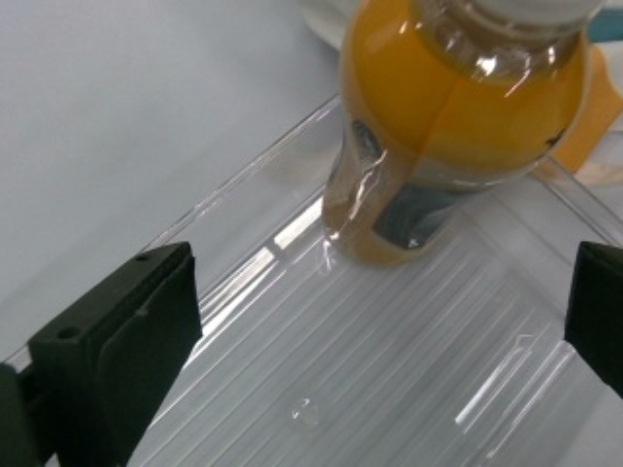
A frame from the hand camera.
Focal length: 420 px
camera to the bottle at [458, 107] distance pls
about 8.1 centimeters
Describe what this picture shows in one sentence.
A bottle of orange liquid stands at one end of a clear, ribbed plastic tray on a pale surface, with dark gripper fingers at the left and right edges.
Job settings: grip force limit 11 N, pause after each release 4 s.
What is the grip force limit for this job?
11 N
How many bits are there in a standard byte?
Eight bits
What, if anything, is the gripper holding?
Nothing
Estimate how far from the lens the ribbed tray at [396, 380] is.
about 19.9 centimeters
Quick one: depth of the spot at [565, 205]?
about 22.4 centimeters
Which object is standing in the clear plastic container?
Bottle
